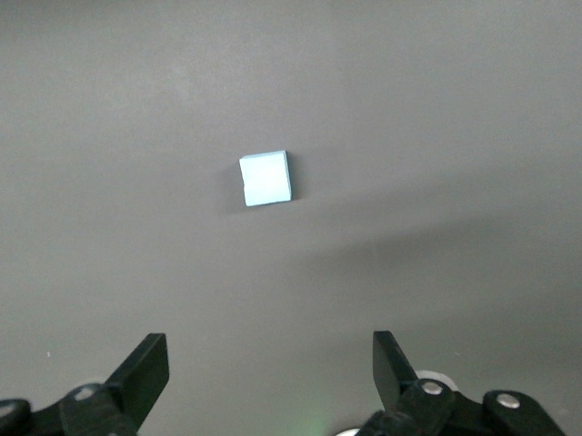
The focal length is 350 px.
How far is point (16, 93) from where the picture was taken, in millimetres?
About 478 mm
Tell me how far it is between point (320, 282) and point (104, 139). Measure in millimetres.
About 376 mm
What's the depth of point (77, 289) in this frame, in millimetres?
About 550 mm
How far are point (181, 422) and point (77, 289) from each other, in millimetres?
About 291 mm
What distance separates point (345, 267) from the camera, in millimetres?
About 539 mm
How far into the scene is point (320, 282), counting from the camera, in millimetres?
About 545 mm
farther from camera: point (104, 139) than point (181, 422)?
Nope
